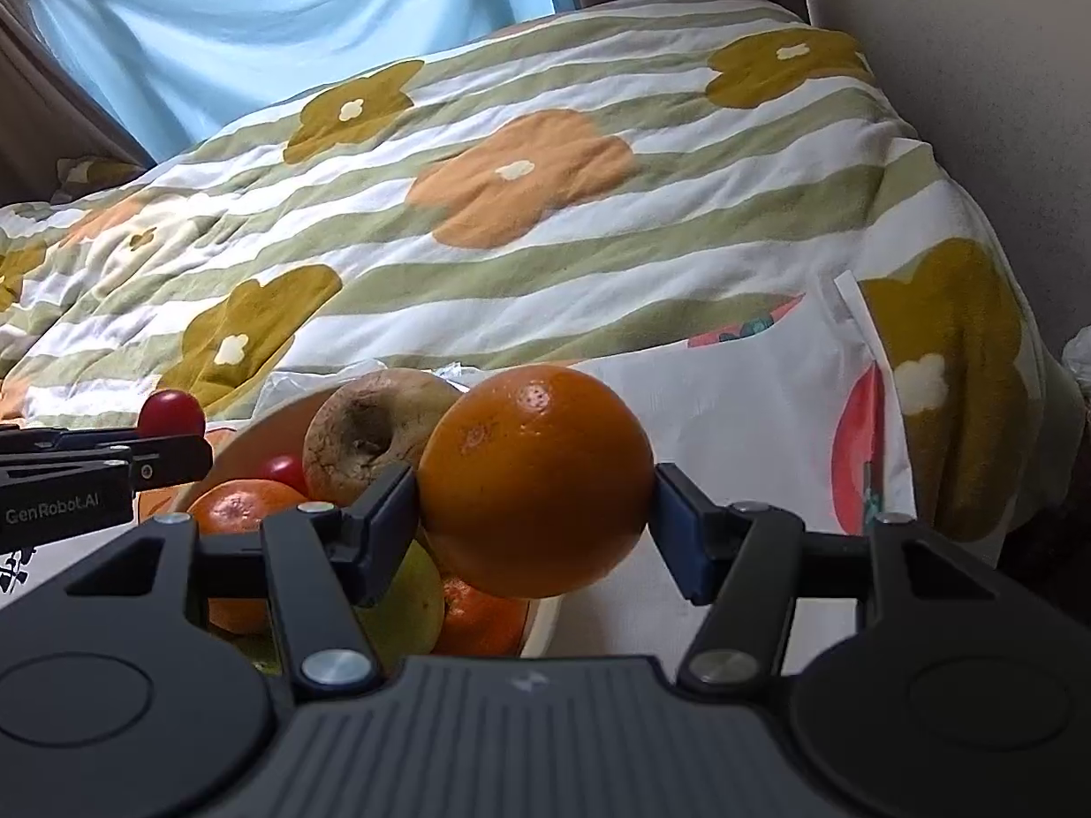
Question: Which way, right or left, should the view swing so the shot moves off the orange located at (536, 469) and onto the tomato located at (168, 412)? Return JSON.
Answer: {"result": "left"}

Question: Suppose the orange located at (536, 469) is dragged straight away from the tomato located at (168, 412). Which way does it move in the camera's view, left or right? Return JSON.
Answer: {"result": "right"}

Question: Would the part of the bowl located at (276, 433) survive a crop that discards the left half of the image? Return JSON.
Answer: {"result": "no"}

